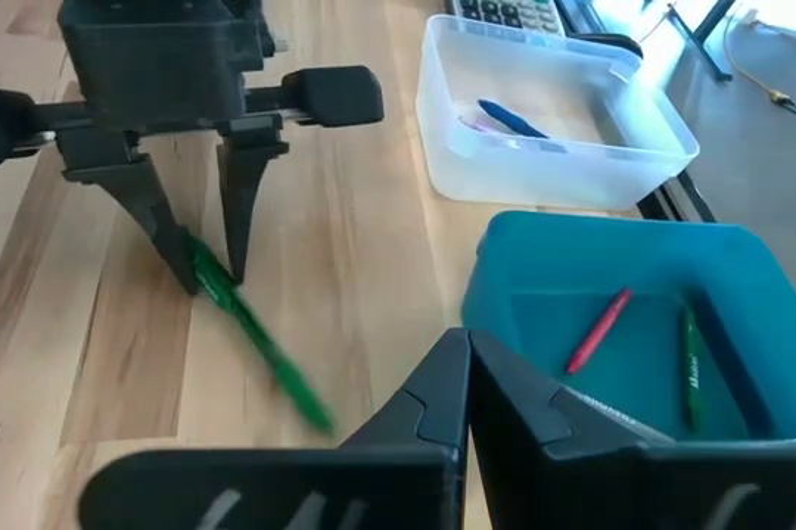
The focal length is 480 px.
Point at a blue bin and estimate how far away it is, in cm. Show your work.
Pixel: (556, 259)
Opposite edges: (662, 432), (676, 222)
Apparent size = sqrt((676 - 662)^2 + (432 - 222)^2) = 210 px
Actual size ≈ 12.3 cm
Distance = focal length * actual size / apparent size = 480 * 12.3 / 210 = 28.1 cm
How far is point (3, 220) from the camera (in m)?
0.240
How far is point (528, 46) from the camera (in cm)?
38.1
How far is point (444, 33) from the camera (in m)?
0.348
